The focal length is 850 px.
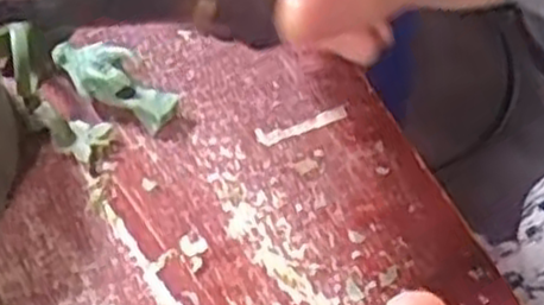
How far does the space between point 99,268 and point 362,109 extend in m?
0.091

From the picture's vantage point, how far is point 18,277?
0.679ft

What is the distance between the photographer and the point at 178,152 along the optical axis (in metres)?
0.237

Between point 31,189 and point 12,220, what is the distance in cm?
1.1

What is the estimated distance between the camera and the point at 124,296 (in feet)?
0.676

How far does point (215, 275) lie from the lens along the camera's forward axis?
21.1 cm

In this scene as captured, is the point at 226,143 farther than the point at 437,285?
Yes

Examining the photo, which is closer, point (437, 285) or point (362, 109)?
point (437, 285)

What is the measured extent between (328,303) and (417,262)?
27mm

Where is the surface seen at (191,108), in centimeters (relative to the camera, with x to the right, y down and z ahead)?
(-2.3, -1.3, 25.0)

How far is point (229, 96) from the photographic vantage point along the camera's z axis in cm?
25.4

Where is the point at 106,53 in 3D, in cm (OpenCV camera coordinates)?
(-4.7, -2.8, 24.3)

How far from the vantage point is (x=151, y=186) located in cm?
22.9

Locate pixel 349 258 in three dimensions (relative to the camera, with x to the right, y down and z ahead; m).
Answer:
(0.020, 0.027, 0.218)

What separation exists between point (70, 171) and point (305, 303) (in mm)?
74

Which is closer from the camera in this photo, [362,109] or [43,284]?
[43,284]

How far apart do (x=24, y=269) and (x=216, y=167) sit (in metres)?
0.058

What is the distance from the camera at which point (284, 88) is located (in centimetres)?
25.8

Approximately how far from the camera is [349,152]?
9.54 inches

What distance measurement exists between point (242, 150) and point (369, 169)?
36 millimetres

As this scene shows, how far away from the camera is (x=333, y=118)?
25.2 cm
